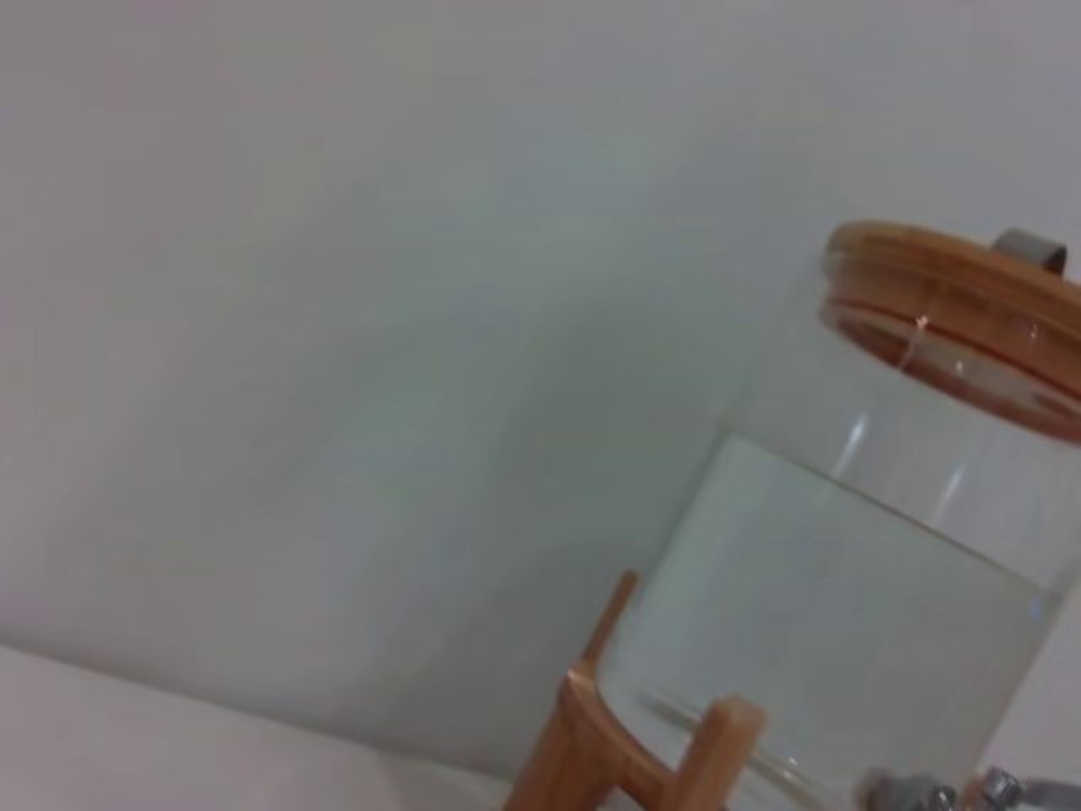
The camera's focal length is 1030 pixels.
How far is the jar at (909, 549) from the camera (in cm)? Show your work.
Real span ~ 14.1 cm
Endpoints: (717, 449), (1050, 622)
Span in the image = sqrt((1050 - 717)**2 + (622 - 449)**2) = 375 px
Depth = focal length * real span / span in the image = 1030 * 14.1 / 375 = 38.7 cm
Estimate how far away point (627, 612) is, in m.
0.417
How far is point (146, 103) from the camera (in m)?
0.408
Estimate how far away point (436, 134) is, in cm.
44.4
